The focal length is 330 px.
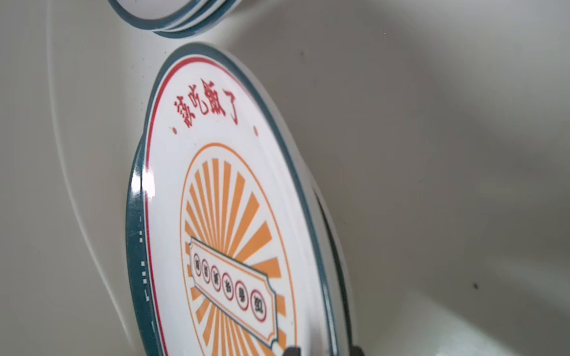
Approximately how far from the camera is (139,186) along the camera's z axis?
0.705 ft

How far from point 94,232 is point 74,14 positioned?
0.411 ft

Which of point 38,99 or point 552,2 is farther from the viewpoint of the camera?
point 38,99

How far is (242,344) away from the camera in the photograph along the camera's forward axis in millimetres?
147

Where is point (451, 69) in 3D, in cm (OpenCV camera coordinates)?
(4.6, -2.8, 8.7)

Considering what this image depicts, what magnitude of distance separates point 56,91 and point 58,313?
0.406 feet

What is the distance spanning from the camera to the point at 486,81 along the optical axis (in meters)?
0.081

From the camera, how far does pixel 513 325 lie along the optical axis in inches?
3.46

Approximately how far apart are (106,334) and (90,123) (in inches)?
5.01

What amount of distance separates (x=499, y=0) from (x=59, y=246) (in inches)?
9.68

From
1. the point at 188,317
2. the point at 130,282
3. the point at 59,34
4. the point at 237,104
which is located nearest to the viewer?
the point at 237,104

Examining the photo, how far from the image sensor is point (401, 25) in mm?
96

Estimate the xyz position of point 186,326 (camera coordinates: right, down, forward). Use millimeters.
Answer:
(-53, 77, 192)

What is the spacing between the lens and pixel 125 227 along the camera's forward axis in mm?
229

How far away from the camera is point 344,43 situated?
11.4cm

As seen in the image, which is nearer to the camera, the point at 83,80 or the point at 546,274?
the point at 546,274

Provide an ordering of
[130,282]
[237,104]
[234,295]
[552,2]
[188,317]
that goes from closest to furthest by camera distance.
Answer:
1. [552,2]
2. [237,104]
3. [234,295]
4. [188,317]
5. [130,282]

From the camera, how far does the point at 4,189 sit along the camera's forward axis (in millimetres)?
199

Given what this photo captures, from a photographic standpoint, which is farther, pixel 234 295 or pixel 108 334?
pixel 108 334

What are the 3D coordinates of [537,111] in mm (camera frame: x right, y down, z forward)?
(63, -15, 75)

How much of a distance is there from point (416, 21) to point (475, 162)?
0.137ft

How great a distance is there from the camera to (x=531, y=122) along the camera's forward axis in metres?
0.076
